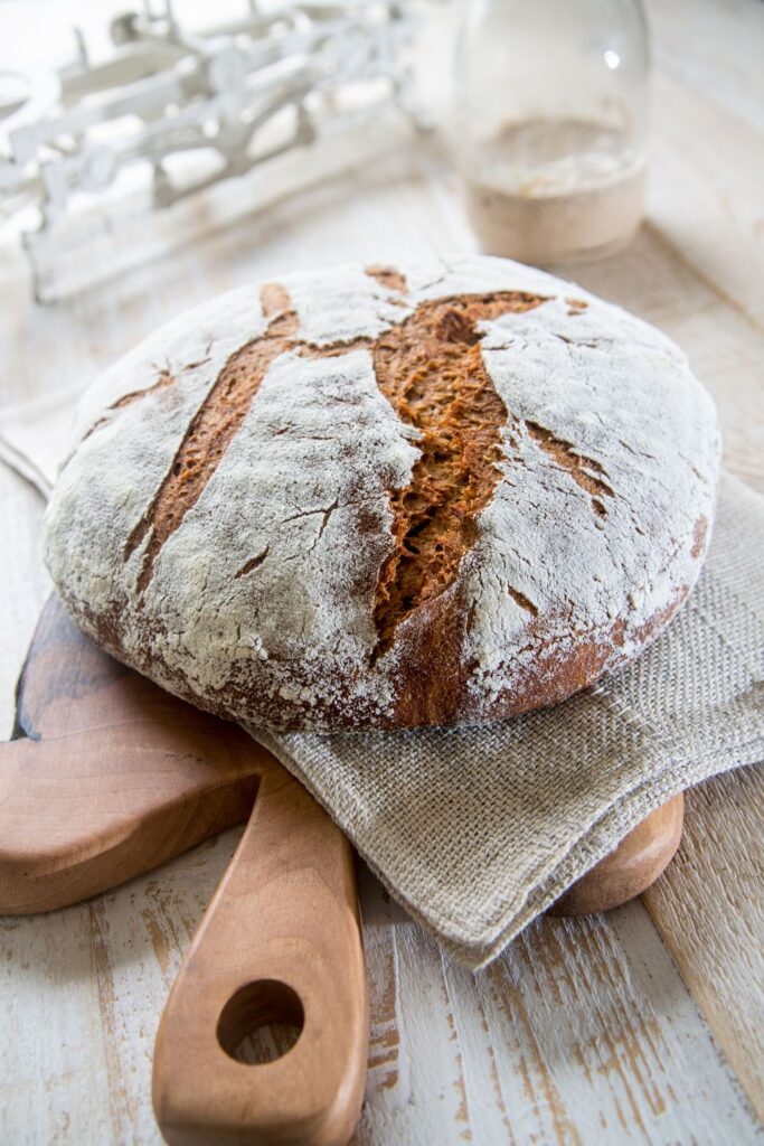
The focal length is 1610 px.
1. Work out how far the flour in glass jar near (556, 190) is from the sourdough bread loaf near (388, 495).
About 35 centimetres.
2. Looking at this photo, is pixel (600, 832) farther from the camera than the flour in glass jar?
Nope.
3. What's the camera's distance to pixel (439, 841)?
About 53 centimetres.
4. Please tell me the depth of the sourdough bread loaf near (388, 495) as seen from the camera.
About 56 centimetres.
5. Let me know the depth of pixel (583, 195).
About 85 centimetres.
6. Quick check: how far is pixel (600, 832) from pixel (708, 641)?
About 10 centimetres.
